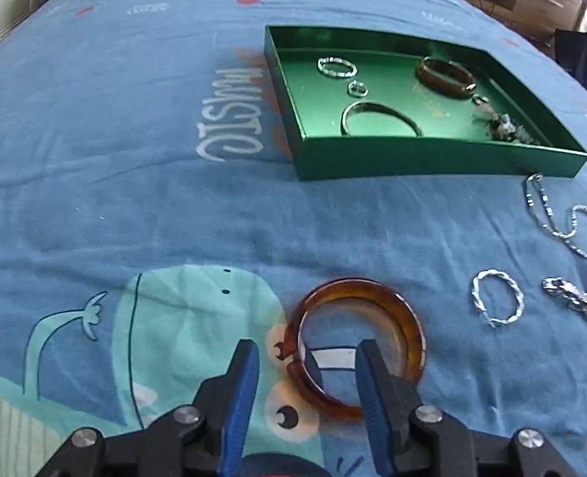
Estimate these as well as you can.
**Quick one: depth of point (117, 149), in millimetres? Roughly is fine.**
246 mm

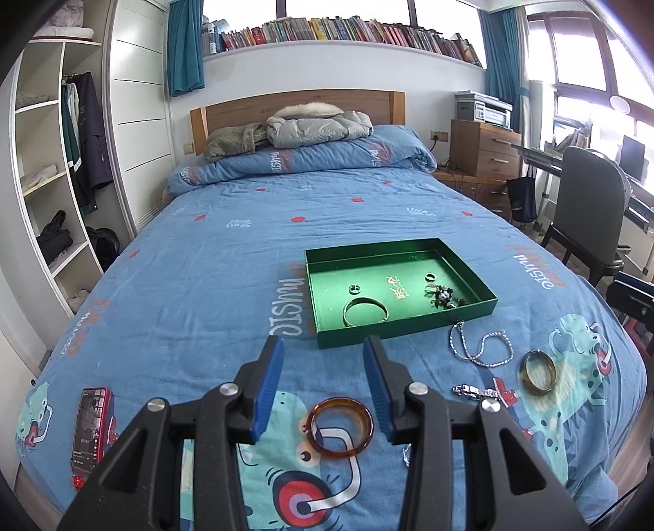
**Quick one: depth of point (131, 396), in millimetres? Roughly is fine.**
262 mm

